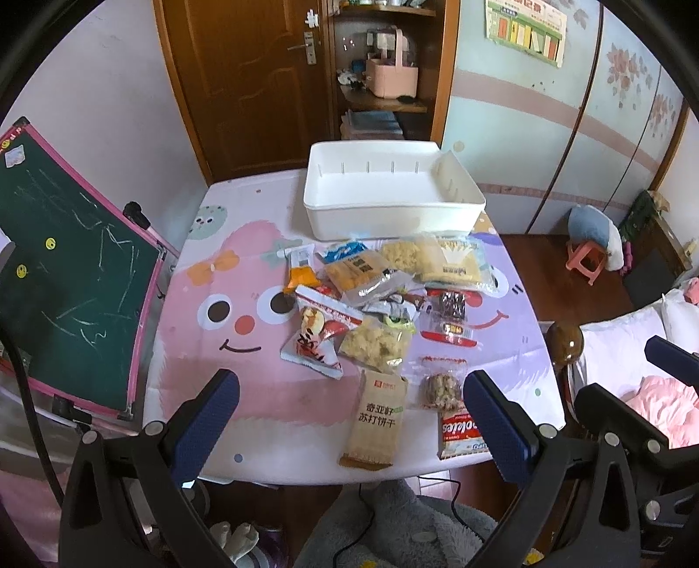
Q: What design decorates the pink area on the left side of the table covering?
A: It shows a cartoon face with round eyes, a reddish nose and a curved smile.
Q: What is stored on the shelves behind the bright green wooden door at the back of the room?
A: The door is brown, not green.
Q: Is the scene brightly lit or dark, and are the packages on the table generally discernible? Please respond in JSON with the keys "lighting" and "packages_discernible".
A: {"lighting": "bright", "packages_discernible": true}
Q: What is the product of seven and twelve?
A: Eighty-four.
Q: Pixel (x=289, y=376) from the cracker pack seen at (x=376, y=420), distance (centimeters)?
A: approximately 13.0 centimeters
